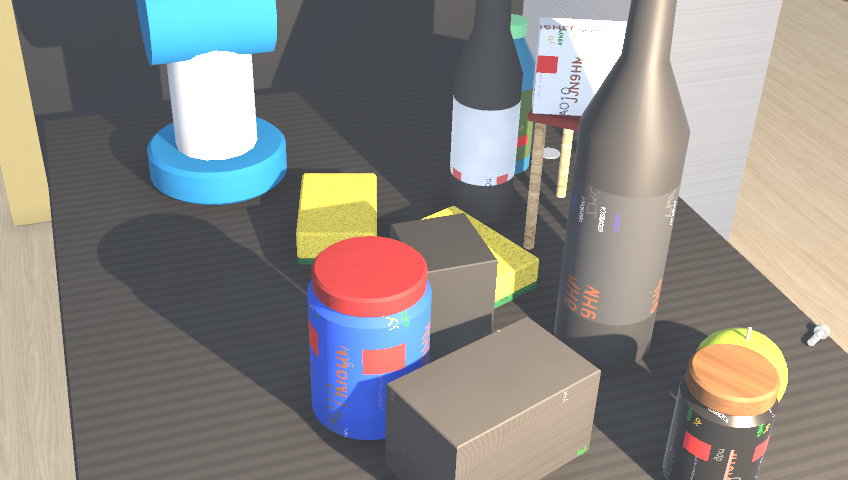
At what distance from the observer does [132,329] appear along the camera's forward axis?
80.9cm

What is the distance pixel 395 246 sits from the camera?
0.697m

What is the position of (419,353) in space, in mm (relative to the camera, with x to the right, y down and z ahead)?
(-3, 76, 688)

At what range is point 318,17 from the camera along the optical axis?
1.223m

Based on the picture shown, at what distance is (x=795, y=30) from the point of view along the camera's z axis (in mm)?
3331

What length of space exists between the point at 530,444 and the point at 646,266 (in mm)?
166

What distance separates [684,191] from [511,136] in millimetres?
1205

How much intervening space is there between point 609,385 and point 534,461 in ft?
0.404

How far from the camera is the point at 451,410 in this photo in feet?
2.083

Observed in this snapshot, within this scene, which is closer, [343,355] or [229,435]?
[343,355]

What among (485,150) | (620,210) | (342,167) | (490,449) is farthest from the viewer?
(342,167)

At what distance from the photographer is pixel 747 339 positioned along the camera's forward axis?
720 millimetres

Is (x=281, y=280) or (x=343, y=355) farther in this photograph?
(x=281, y=280)

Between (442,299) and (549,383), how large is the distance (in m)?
0.111

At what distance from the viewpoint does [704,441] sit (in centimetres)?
63.8

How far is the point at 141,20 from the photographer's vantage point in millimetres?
933

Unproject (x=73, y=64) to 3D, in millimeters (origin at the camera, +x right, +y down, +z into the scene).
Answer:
(-392, -196, 1155)
